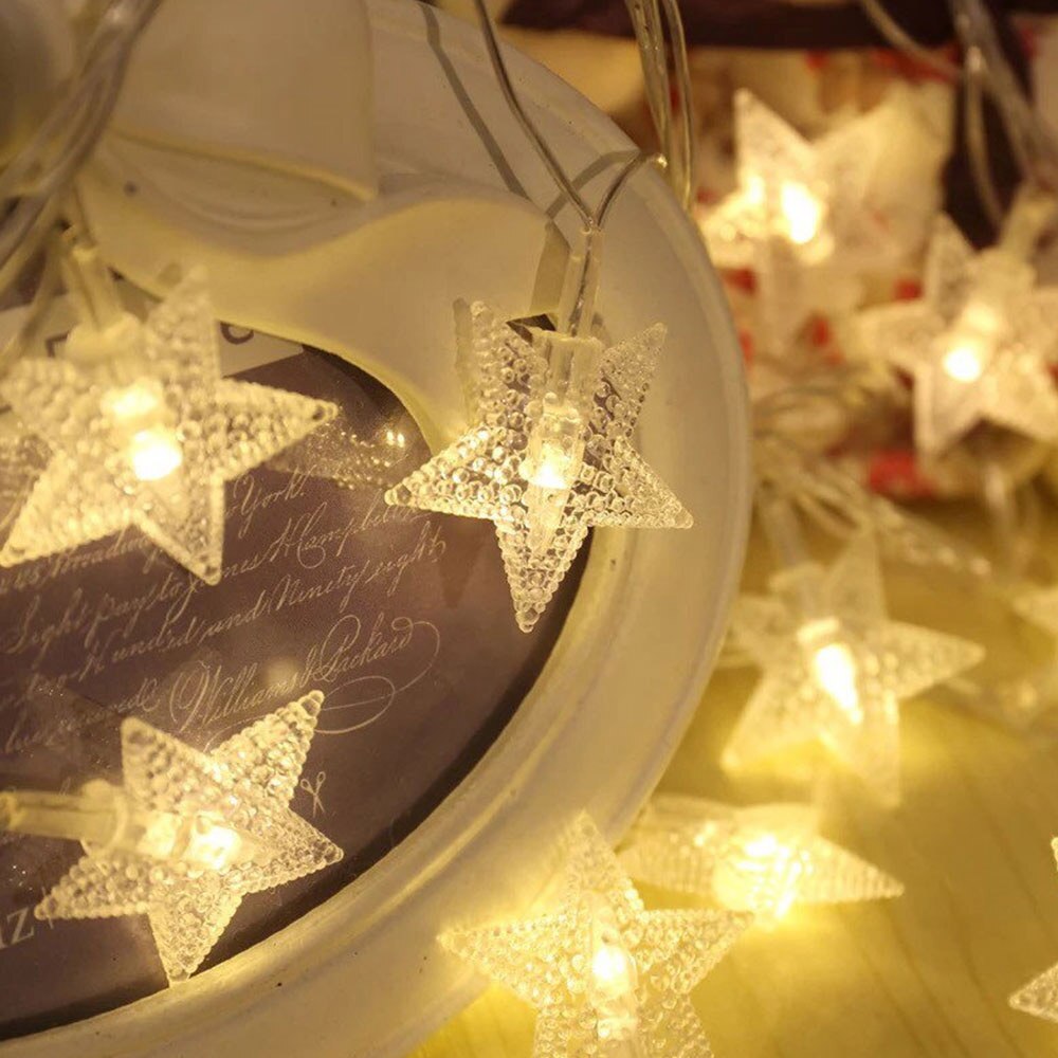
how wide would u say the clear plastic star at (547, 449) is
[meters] 0.037 meters
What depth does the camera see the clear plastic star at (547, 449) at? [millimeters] 262 millimeters
